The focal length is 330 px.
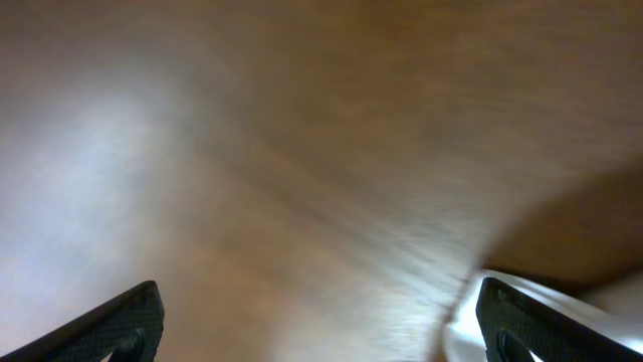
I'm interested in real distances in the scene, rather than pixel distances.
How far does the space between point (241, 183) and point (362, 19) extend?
0.318 ft

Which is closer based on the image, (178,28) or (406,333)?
(178,28)

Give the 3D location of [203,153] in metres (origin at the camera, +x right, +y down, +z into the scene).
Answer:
(-0.061, -0.015, 0.167)

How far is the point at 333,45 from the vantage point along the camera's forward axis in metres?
0.134

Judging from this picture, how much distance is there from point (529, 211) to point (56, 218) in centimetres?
27.2

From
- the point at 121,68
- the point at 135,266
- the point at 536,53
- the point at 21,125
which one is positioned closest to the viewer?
the point at 536,53

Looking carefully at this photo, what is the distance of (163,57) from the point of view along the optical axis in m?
0.149

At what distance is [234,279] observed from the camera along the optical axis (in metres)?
0.202

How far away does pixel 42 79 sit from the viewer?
16.5 centimetres

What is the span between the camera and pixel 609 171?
13.6 cm

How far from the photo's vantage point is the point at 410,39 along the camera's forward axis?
128mm

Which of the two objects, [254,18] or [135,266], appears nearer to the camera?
[254,18]

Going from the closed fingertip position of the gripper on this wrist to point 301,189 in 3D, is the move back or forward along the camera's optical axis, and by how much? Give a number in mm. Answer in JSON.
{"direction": "forward", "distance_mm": 71}

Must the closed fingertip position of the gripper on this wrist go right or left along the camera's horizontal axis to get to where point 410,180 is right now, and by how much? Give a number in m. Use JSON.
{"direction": "right", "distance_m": 0.042}

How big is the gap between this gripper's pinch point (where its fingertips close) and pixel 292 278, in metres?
0.102

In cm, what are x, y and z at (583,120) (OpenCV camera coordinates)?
(10.5, -2.5, 13.0)

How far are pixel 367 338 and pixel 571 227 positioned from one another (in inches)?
5.04

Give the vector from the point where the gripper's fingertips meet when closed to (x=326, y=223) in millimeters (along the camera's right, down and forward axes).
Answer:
(2, -12, 77)

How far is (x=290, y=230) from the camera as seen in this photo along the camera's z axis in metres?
0.178

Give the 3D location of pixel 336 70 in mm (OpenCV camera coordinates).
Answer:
(5, -47, 138)

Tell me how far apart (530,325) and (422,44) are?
0.103 metres

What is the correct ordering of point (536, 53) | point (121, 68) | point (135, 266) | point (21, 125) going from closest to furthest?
point (536, 53), point (121, 68), point (21, 125), point (135, 266)

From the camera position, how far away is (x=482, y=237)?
0.160m

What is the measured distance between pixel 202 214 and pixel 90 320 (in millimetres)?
117

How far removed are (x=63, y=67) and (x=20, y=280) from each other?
0.593 feet

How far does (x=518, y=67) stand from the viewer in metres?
0.126
